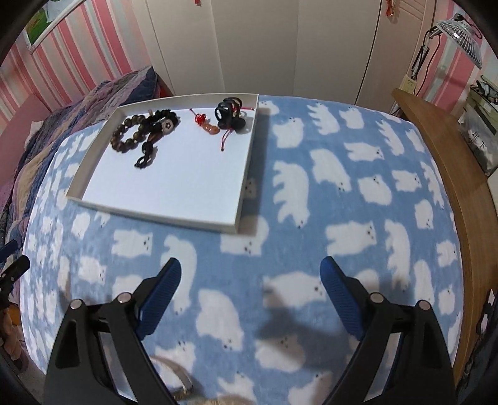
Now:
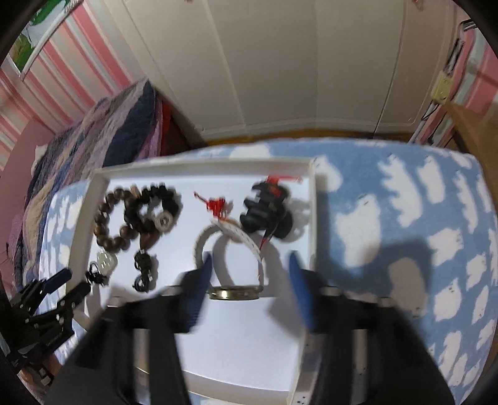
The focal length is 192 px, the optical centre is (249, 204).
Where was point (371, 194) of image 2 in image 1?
[298, 118]
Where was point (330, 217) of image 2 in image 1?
[269, 125]
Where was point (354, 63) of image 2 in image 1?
[327, 67]
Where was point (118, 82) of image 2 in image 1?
[120, 69]
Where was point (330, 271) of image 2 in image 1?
[265, 147]
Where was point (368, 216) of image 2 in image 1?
[295, 126]
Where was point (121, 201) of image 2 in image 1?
[135, 123]
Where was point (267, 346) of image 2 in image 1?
[222, 190]
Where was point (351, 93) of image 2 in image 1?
[324, 94]
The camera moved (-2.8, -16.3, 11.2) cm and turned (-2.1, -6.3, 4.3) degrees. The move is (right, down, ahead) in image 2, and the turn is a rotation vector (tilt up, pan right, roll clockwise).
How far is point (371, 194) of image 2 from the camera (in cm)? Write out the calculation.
In image 1: (298, 118)
Lens distortion: too large to triangulate
Estimated depth ≈ 18.4 cm
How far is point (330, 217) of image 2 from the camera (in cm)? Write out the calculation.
In image 1: (269, 125)
Lens distortion: too large to triangulate
Estimated depth ≈ 18.6 cm
